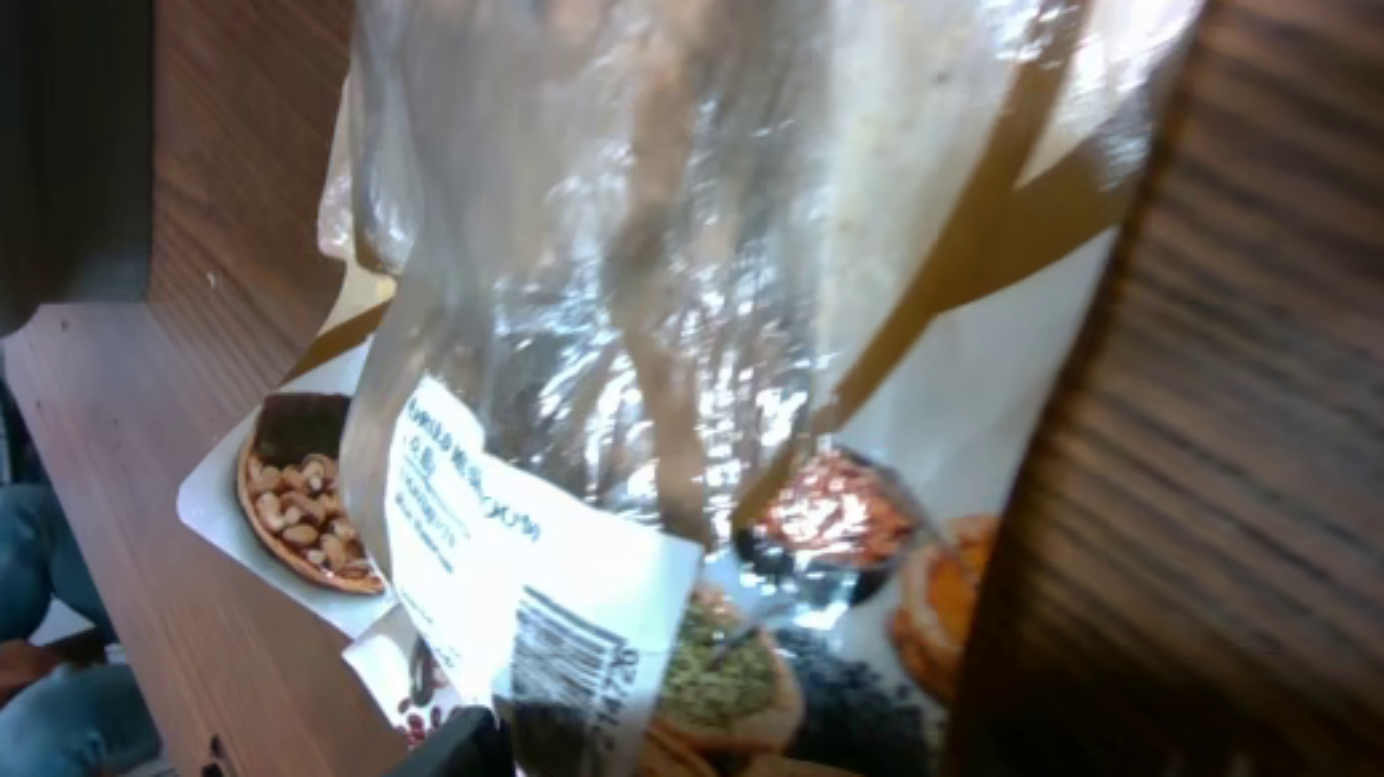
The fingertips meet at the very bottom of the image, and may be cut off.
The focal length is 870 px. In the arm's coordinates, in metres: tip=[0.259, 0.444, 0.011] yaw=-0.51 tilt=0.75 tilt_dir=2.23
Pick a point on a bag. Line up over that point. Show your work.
Bag: pixel (687, 364)
Going straight down, the gripper lands at: (757, 757)
Gap right in the image ≈ 0.000 m
Gap up in the image ≈ 0.043 m
Image right, in the arm's axes = (cos(yaw), sin(yaw)) = (cos(-0.51), sin(-0.51)) = (0.873, -0.488)
Image up, in the arm's axes = (-sin(yaw), cos(yaw)) = (0.488, 0.873)
Move = gap right × image right + gap up × image up = 0.000 × (0.873, -0.488) + 0.043 × (0.488, 0.873) = (0.021, 0.038) m
Goal = tip + move = (0.259, 0.444) + (0.021, 0.038) = (0.280, 0.482) m
Distance to move = √(0.021² + 0.038²) = 0.043 m
Already lined up (within 0.02 m)? 0.043 ≥ 0.02, so no
